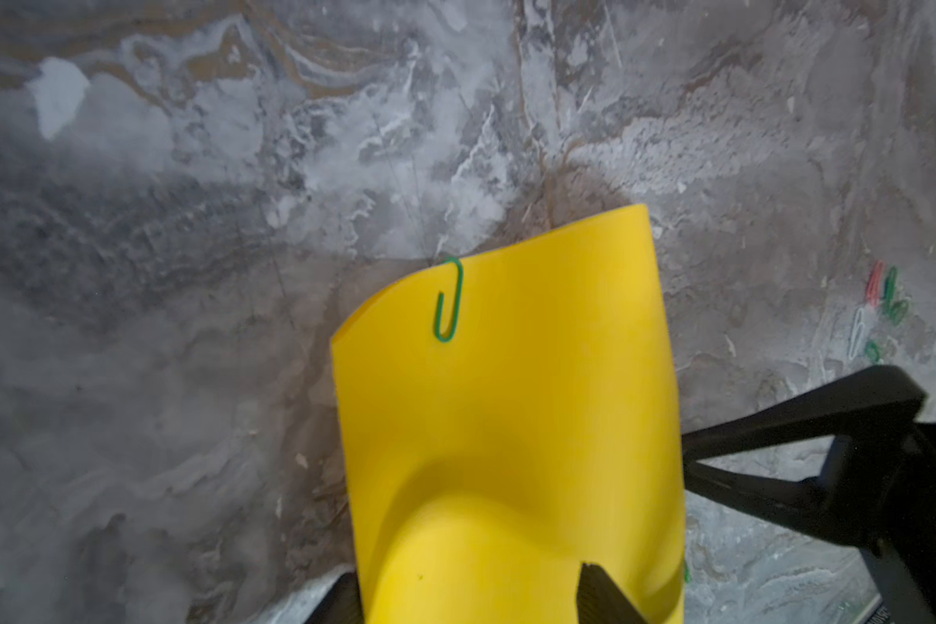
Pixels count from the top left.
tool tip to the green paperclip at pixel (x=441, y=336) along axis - 3.5 cm
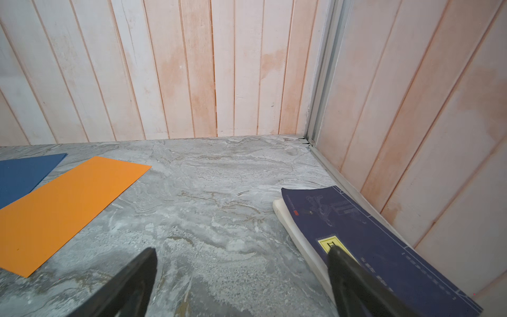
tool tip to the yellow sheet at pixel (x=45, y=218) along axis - 13.2 cm
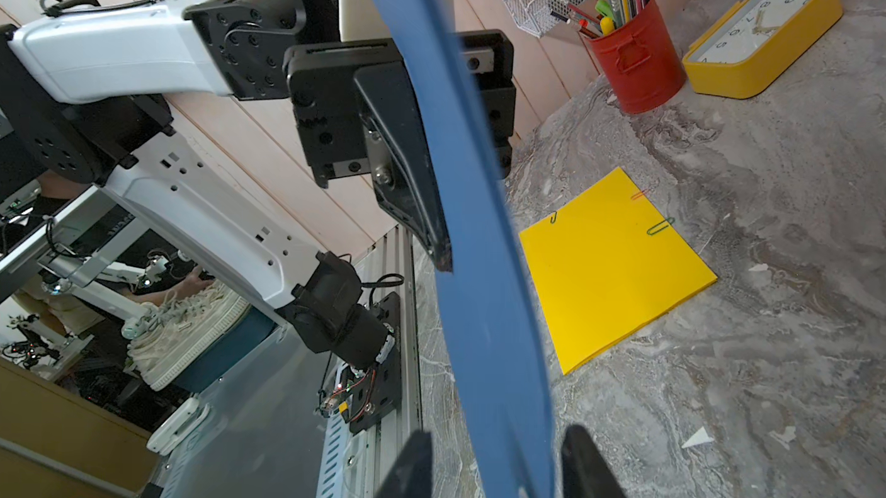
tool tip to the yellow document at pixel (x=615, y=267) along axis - 29.3 cm
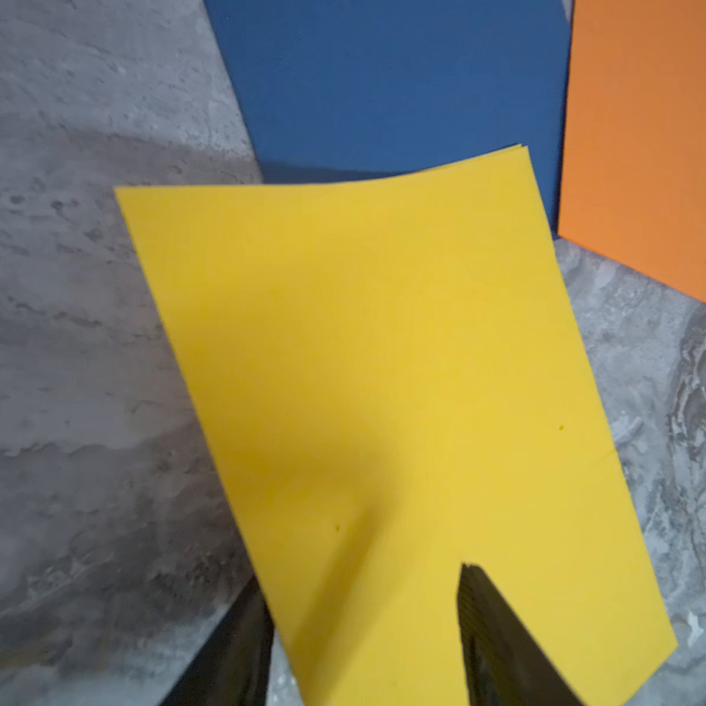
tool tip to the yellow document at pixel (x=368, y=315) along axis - 4.9 cm
